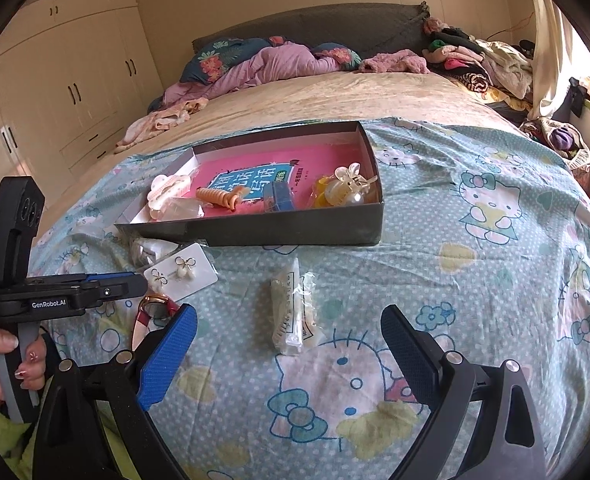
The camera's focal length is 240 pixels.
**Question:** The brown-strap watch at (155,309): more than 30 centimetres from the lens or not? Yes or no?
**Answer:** No

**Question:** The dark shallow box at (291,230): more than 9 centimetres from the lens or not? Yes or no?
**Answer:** Yes

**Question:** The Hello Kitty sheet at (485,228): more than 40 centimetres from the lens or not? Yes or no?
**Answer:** No

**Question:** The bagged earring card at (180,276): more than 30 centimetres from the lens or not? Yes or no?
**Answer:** No

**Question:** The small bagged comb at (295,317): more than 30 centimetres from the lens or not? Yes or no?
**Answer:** No

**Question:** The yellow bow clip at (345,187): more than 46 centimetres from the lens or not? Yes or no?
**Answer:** No

